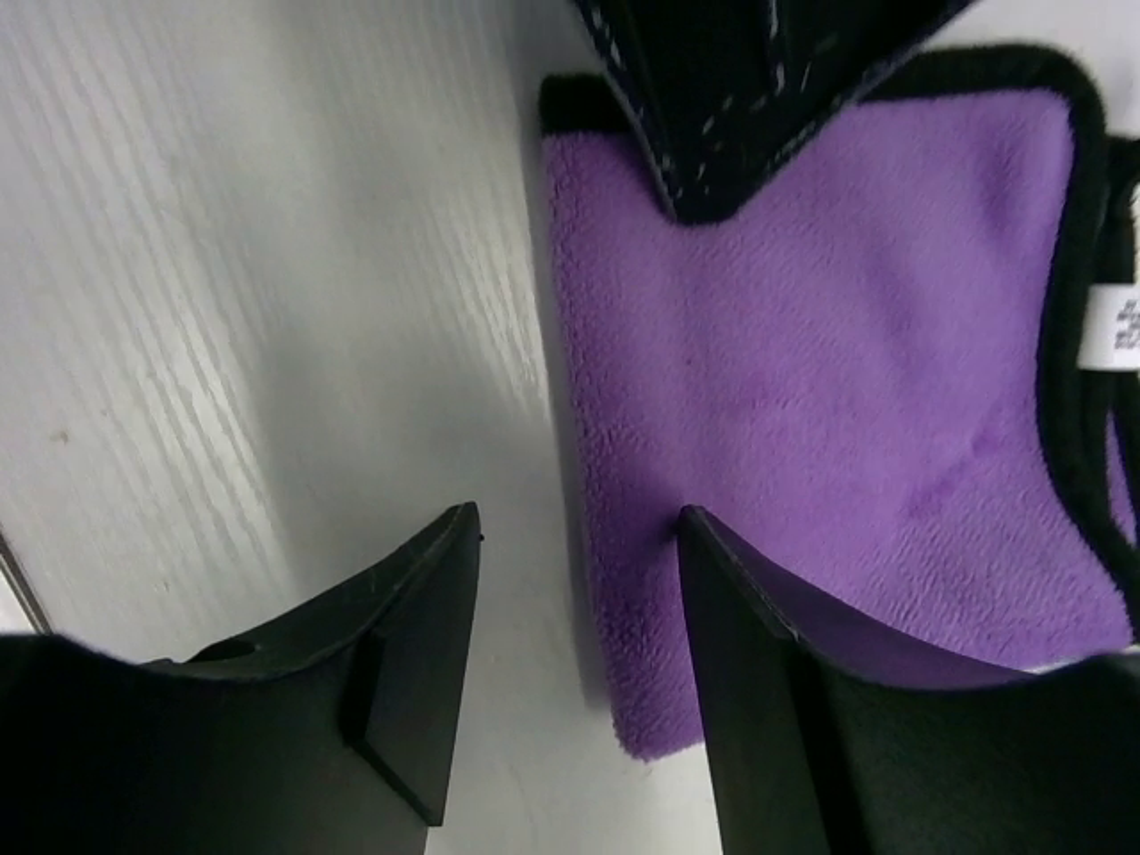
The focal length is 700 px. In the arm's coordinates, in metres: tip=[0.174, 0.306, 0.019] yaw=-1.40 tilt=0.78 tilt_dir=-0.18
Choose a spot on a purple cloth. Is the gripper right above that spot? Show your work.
Purple cloth: pixel (809, 369)
Going straight down, the gripper lands at: (561, 508)
Error right in the image ≈ 0.054 m
Error up in the image ≈ 0.031 m
Image right, in the arm's axes = (cos(yaw), sin(yaw)) = (cos(-1.40), sin(-1.40)) = (0.170, -0.985)
Image up, in the arm's axes = (-sin(yaw), cos(yaw)) = (0.985, 0.170)
Move = error right × image right + error up × image up = 0.054 × (0.170, -0.985) + 0.031 × (0.985, 0.170) = (0.040, -0.048) m
Target = tip + move = (0.174, 0.306) + (0.040, -0.048) = (0.214, 0.258) m
Length of the move = √(0.040² + (-0.048)²) = 0.062 m
Lined up (within 0.02 m)? 0.062 ≥ 0.02, so no
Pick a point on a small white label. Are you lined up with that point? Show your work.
Small white label: pixel (1110, 346)
Going straight down, the gripper lands at: (561, 508)
Error right in the image ≈ 0.137 m
Error up in the image ≈ 0.037 m
Image right, in the arm's axes = (cos(yaw), sin(yaw)) = (cos(-1.40), sin(-1.40)) = (0.170, -0.985)
Image up, in the arm's axes = (-sin(yaw), cos(yaw)) = (0.985, 0.170)
Move = error right × image right + error up × image up = 0.137 × (0.170, -0.985) + 0.037 × (0.985, 0.170) = (0.060, -0.129) m
Target = tip + move = (0.174, 0.306) + (0.060, -0.129) = (0.234, 0.177) m
Length of the move = √(0.060² + (-0.129)²) = 0.142 m
Lined up (within 0.02 m)? 0.142 ≥ 0.02, so no
